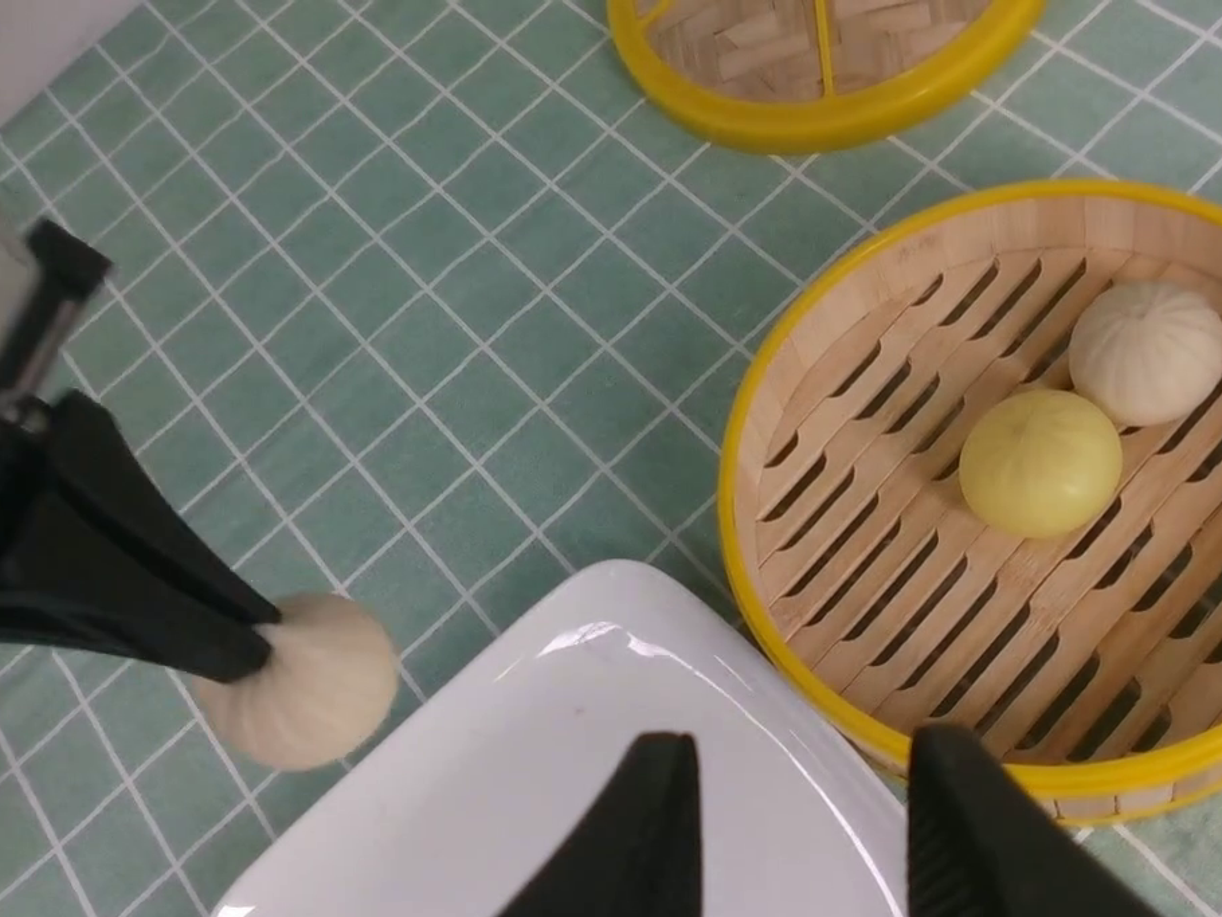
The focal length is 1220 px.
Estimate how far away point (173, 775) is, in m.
0.522
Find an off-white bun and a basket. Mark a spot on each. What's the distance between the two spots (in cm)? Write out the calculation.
Off-white bun: pixel (1150, 330), depth ≈ 41.4 cm
Basket: pixel (1138, 646), depth ≈ 41.0 cm
Difference in the image plane ≈ 10.7 cm
Depth difference = 41.4 − 41.0 = 0.4 cm
Distance = √(difference in the image plane² + depth difference²) = √(10.7² + 0.4²) = 10.7 cm
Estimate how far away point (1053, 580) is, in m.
0.426
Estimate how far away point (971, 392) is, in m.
0.465
